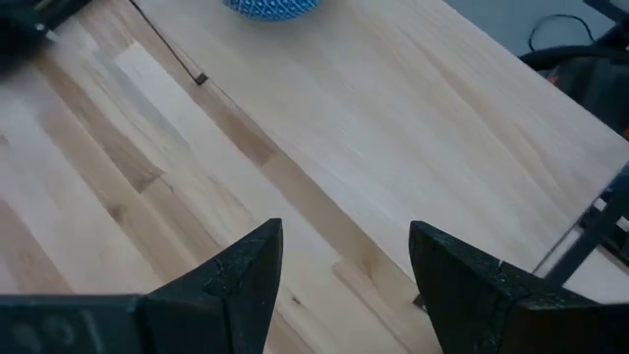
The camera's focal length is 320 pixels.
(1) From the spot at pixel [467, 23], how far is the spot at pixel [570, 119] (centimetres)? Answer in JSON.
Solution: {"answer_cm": 11.3}
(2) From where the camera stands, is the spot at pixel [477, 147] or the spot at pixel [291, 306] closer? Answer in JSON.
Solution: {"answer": "spot at pixel [477, 147]"}
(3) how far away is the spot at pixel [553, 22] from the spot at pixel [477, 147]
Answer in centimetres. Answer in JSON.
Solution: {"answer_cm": 141.8}
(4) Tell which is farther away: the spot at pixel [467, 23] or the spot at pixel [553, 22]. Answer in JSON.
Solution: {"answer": "spot at pixel [553, 22]"}
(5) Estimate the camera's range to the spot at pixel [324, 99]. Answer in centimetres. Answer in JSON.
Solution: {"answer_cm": 25.4}
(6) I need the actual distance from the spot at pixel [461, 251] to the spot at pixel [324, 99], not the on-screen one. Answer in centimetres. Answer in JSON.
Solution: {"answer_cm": 19.5}
